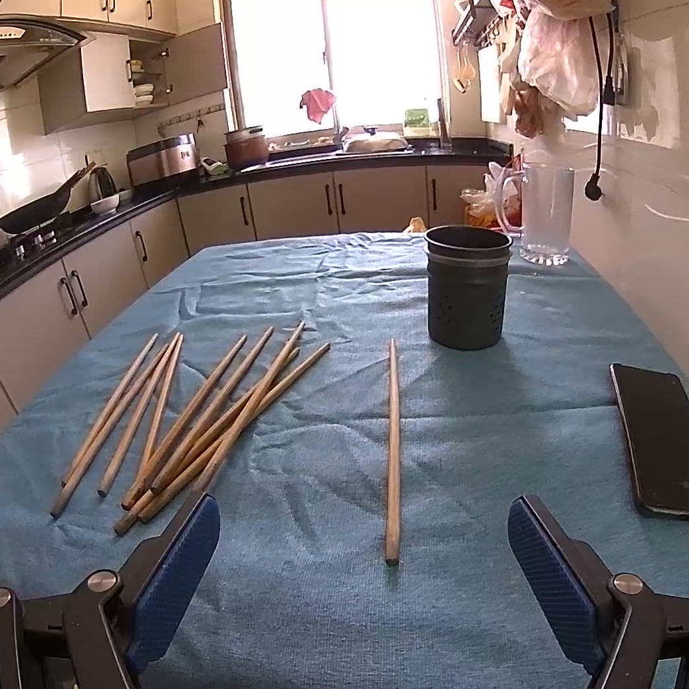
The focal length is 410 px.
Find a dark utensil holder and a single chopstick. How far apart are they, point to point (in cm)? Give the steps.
Dark utensil holder: at (466, 288), depth ≈ 33.8 cm
Single chopstick: at (392, 451), depth ≈ 26.9 cm
Difference in the image plane ≈ 14.6 cm
Depth difference = 33.8 − 26.9 = 6.9 cm
Total distance = √(difference in the image plane² + depth difference²) = √(14.6² + 6.9²) = 16.1 cm
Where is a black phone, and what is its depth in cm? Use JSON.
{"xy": [666, 441], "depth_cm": 23.8}
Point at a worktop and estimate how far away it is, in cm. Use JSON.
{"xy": [304, 623], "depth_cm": 17.7}
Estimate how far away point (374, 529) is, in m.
0.225
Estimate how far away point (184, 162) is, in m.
1.528
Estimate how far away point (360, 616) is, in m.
0.180
